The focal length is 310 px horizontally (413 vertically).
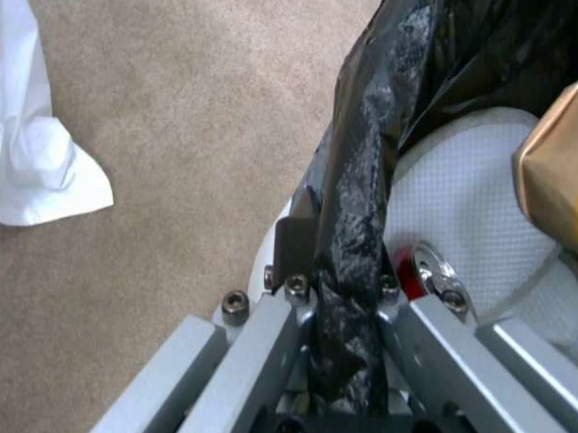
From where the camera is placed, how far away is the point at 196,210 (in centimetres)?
49.7

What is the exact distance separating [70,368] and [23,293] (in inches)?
3.47

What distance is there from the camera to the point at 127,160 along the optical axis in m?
0.475

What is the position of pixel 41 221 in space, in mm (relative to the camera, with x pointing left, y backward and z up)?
(319, -400, -5)

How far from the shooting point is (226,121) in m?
0.583

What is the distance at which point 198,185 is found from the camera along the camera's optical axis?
513 mm

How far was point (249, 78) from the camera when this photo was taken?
2.126 ft

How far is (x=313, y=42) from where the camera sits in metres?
0.797

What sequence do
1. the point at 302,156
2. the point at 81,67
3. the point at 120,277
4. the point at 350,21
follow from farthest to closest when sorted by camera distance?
the point at 350,21
the point at 302,156
the point at 81,67
the point at 120,277

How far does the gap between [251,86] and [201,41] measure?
0.117m

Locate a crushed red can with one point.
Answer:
(426, 270)

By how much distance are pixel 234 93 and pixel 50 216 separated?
346 mm

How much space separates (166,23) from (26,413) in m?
0.516

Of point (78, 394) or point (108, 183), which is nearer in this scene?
point (78, 394)

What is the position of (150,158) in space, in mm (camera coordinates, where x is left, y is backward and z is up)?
(220, -491, 69)

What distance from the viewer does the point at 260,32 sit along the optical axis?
28.13 inches

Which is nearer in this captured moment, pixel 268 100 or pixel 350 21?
pixel 268 100

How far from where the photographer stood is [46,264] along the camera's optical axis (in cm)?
38.8
